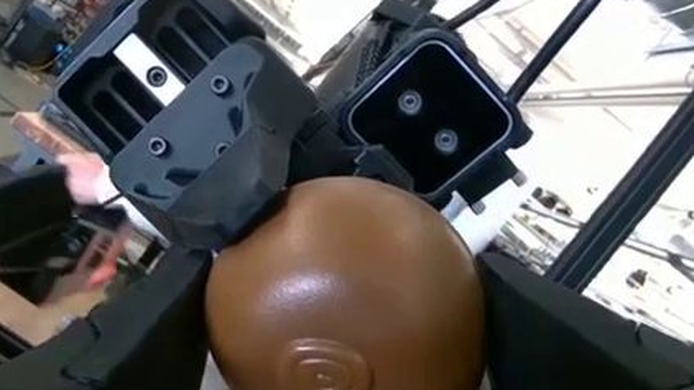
The point at (145, 157) — depth?
14.9 centimeters
Guess how far the point at (211, 308) is from the lens.
9.2 centimeters
How far are the point at (148, 4) and the point at (688, 134) from each other?
62.2 centimeters
camera to the point at (9, 56) longer than camera to the point at (148, 4)?
Yes
Is the point at (507, 293) more in the foreground than the point at (688, 134)?
Yes
